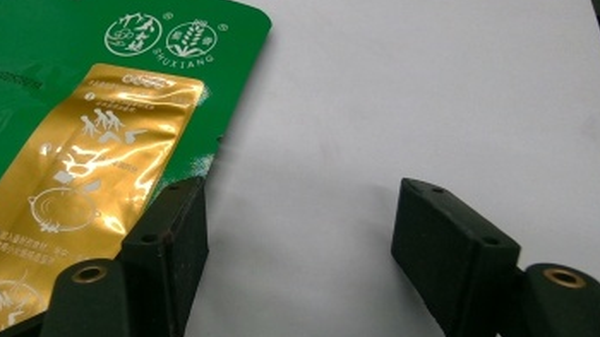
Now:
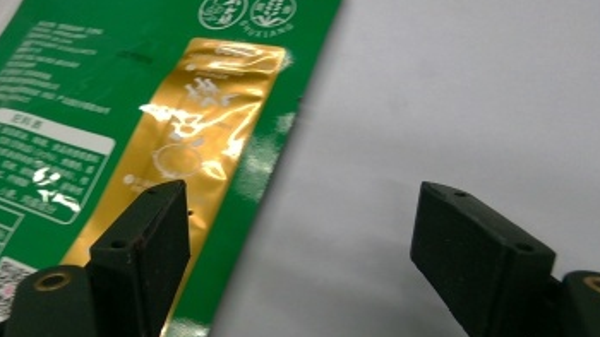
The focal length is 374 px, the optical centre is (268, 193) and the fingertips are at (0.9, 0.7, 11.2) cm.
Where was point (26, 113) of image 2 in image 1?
out of view
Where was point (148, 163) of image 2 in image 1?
[21, 212]
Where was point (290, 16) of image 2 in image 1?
[211, 48]
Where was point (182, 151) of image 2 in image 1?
[70, 197]
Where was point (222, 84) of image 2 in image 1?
[127, 118]
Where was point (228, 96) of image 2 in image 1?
[135, 132]
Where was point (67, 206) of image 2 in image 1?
out of view
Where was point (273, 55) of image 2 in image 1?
[190, 88]
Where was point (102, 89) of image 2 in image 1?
out of view
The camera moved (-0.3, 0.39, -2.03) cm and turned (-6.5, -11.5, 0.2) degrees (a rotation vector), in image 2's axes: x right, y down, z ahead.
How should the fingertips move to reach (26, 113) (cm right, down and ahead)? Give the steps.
Match in image 1: out of view, so can't triangulate
Depth by eye ≈ 15.2 cm
Right of the camera = (x - centre x) * depth / focal length = (26 - 268) * 15.2 / 374 = -9.8 cm
Down from the camera = (y - centre y) * depth / focal length = (113 - 193) * 15.2 / 374 = -3.3 cm
From the fingertips = (right, down, depth) - fingertips = (-9.8, -3.3, 15.2) - (0.9, 0.7, 11.2) = (-10.7, -4.0, 4.0) cm
Would closing now pinch that exact spot? no
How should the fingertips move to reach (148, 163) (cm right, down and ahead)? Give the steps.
Match in image 1: (21, 212)
Lens distortion: small
Without the rotation = (21, 212) rotated by (6.5, 11.5, -0.2) degrees = (117, 170)
Shift in x = 117 - 148 = -31 px
Pixels from centre = 117 - 268 = -151 px
Depth = (focal length * move right - pixels from centre * move ahead) / shift = (374 * (-0.3) - (-151) * (-2.03)) / (-31) = (-112.2 - 306.53) / (-31) = -418.73 / (-31) = 13.5 cm
Right of the camera = (x - centre x) * depth / focal length = (148 - 268) * 13.5 / 374 = -4.3 cm
Down from the camera = (y - centre y) * depth / focal length = (163 - 193) * 13.5 / 374 = -1.1 cm
From the fingertips = (right, down, depth) - fingertips = (-4.3, -1.1, 13.5) - (0.9, 0.7, 11.2) = (-5.2, -1.8, 2.3) cm
Would closing now pinch that exact spot? no
